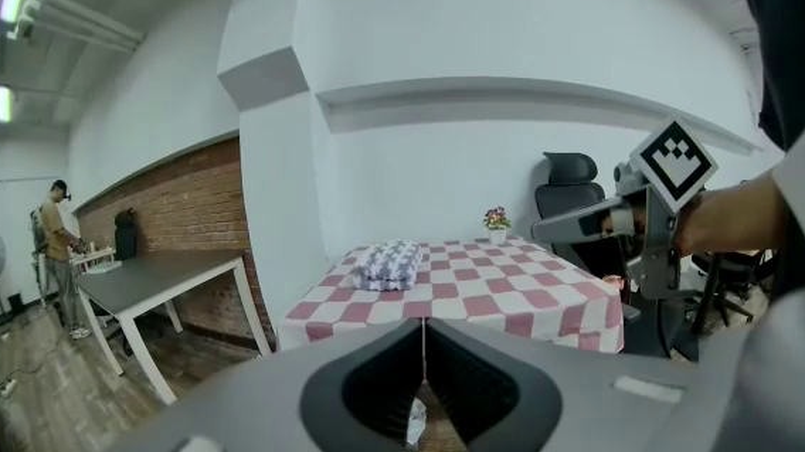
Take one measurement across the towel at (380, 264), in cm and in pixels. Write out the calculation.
Real span ≈ 17.4 cm
Opposite edges: (355, 264), (418, 264)
Span in pixels = 418 - 355 = 63 px
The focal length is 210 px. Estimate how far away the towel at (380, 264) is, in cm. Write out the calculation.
Depth = focal length · real span / span in pixels = 210 · 17.4 / 63 = 58.0 cm
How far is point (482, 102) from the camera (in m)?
0.975
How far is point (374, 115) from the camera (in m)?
0.985
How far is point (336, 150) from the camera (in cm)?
100.4
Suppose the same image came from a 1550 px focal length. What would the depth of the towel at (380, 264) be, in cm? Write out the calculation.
Depth = focal length · real span / span in pixels = 1550 · 17.4 / 63 = 428.1 cm
